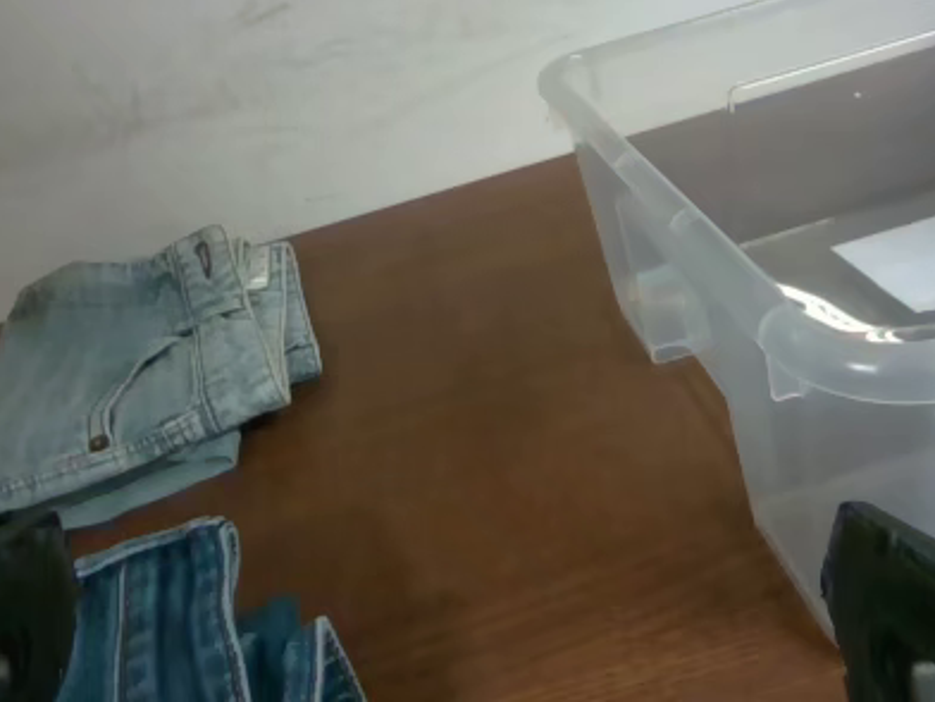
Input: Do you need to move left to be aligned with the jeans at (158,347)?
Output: yes
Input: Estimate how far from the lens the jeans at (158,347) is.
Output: 18.6 inches
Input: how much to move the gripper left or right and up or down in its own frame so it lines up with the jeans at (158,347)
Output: left by 7.1 inches, down by 6.9 inches
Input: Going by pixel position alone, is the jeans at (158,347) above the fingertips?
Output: yes
